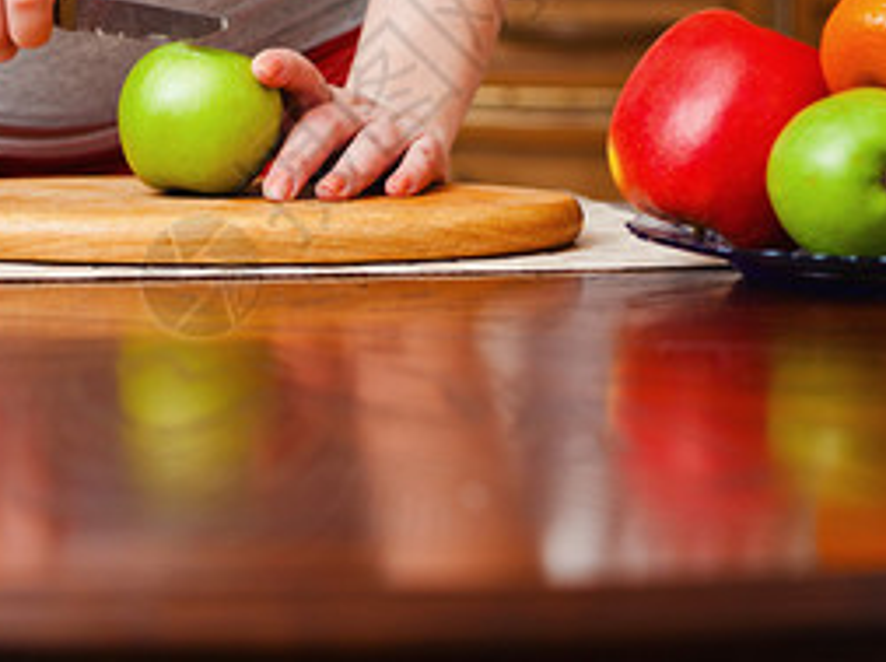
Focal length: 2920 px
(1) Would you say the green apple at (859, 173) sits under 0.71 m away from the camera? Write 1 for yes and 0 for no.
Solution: 0
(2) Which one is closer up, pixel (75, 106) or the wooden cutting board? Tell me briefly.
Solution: The wooden cutting board is nearer.
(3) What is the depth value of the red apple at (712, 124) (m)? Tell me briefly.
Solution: Close to 1.24 m.
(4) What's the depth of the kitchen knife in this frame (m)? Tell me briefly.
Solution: Roughly 1.39 m from the viewpoint.
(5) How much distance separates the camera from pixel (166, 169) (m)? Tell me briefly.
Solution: Depth: 1.37 m.
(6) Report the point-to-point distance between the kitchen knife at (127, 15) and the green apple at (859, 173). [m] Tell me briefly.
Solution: Looks like 0.38 m.
